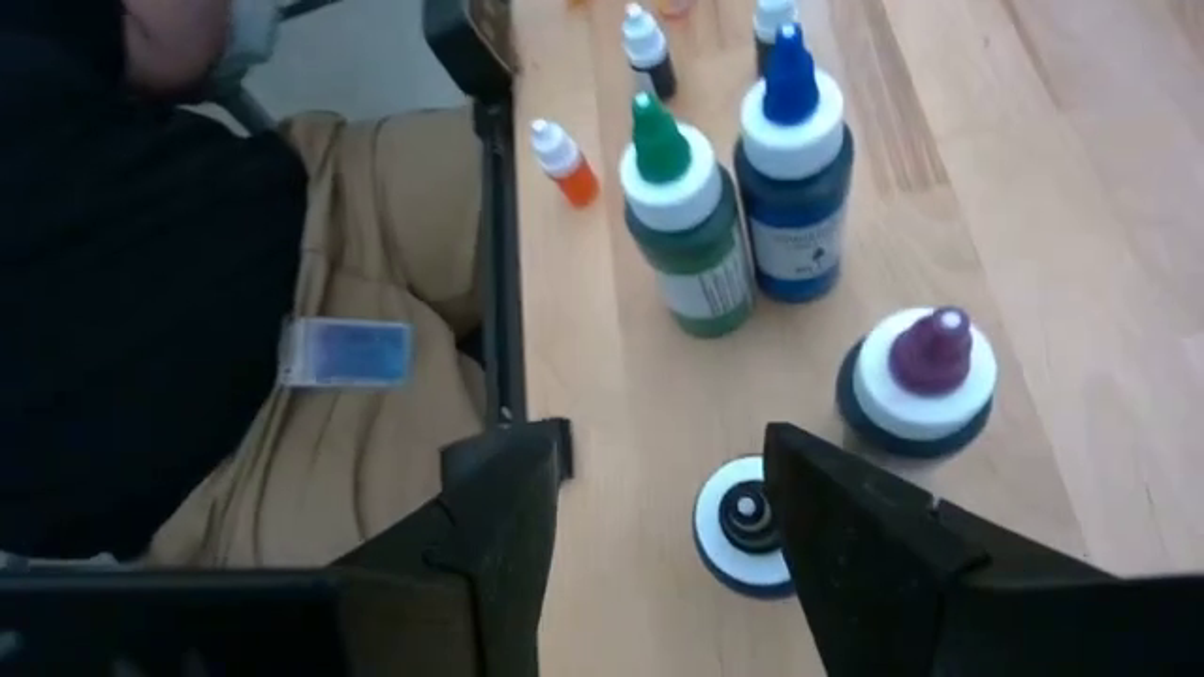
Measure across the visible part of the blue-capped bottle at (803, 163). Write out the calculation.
True size ≈ 3.3 cm
Edge pixels: (734, 163), (851, 163)
Size in pixels = 851 - 734 = 117 px
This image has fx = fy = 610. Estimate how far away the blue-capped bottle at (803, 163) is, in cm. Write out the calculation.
Depth = focal length × true size / size in pixels = 610 × 3.3 / 117 = 17.2 cm
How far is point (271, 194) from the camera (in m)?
0.575
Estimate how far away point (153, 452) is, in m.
0.492
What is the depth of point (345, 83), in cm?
165.9
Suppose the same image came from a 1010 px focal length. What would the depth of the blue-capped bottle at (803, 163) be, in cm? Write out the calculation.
Depth = focal length × true size / size in pixels = 1010 × 3.3 / 117 = 28.5 cm
